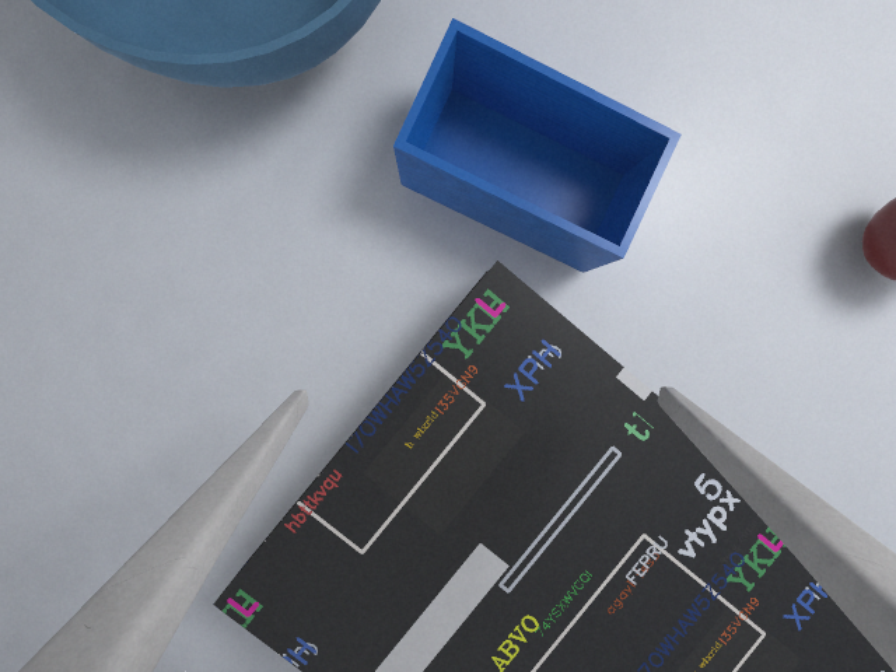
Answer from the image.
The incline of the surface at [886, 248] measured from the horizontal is 86 deg.
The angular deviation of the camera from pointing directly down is 3 deg.
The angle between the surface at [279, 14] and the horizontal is 0 deg.
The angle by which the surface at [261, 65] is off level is 82 deg.
